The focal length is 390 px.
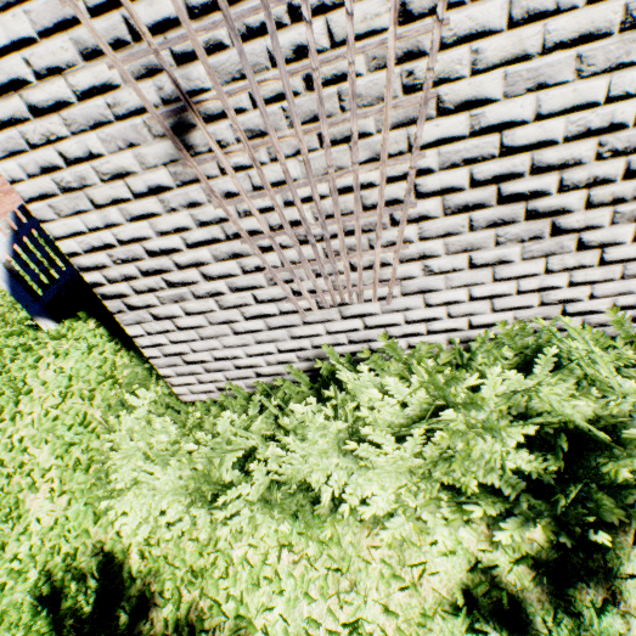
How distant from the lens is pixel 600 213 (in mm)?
1987

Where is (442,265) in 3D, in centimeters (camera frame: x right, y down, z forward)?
(68, -28, 223)

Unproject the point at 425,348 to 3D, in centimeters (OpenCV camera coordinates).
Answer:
(64, 19, 238)

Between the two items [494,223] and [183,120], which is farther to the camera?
[494,223]

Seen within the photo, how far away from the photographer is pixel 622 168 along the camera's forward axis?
185 cm

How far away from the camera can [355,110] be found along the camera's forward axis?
1724 millimetres

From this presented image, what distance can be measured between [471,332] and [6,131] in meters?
2.77

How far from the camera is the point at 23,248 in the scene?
522 centimetres

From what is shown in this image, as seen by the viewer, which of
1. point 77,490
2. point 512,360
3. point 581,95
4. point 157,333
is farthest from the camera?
point 77,490

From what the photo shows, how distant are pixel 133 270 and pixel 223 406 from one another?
4.54 ft

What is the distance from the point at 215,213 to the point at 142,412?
7.08ft

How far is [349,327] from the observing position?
258 centimetres

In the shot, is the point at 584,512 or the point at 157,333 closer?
the point at 584,512

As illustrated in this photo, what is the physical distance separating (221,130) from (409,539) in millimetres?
2606

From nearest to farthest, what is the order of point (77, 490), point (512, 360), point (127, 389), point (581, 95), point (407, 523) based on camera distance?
point (581, 95) → point (407, 523) → point (512, 360) → point (127, 389) → point (77, 490)

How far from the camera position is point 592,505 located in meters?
2.15

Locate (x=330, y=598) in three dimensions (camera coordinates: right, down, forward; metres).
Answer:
(0.08, 1.89, 2.50)

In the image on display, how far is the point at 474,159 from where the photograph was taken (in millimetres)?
1858

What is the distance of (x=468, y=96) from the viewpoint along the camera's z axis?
1698mm

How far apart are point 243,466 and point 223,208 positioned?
1.80 metres

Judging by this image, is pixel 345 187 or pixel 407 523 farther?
pixel 407 523

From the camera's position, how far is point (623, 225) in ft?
6.63

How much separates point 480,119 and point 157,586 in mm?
3677
